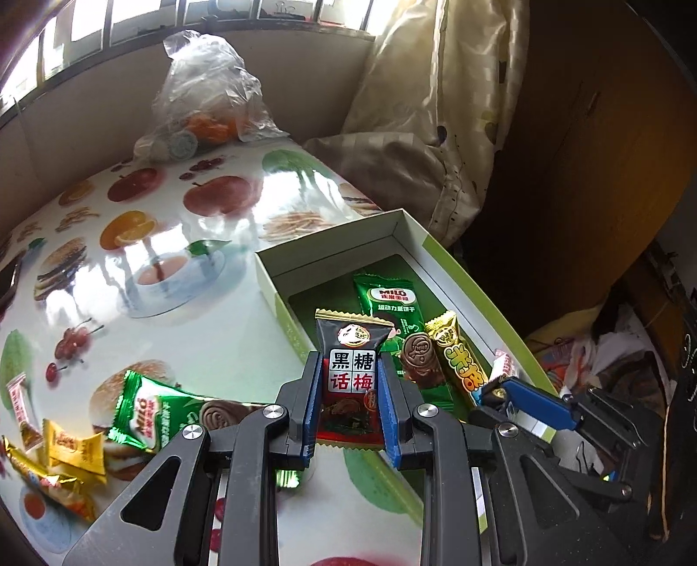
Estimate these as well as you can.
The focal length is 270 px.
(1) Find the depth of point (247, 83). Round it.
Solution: 25 cm
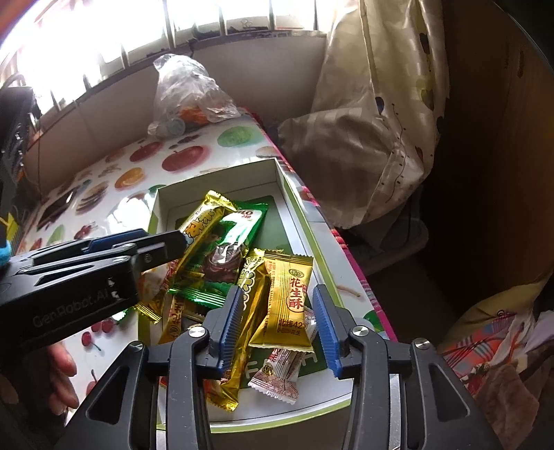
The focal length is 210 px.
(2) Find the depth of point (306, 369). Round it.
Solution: 13 cm
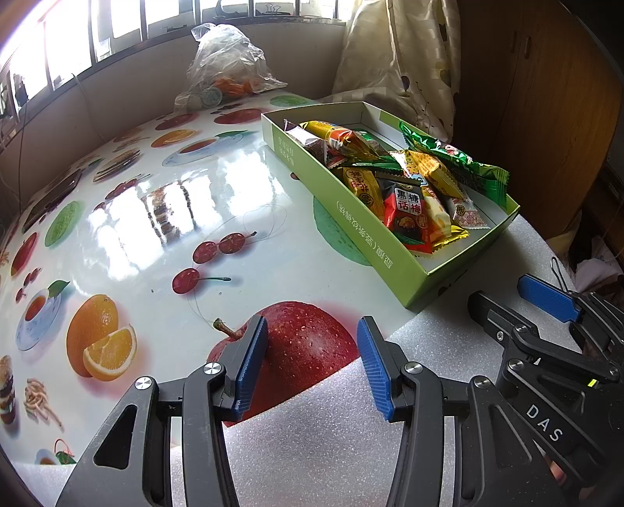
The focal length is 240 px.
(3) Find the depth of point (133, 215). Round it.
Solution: 18 cm
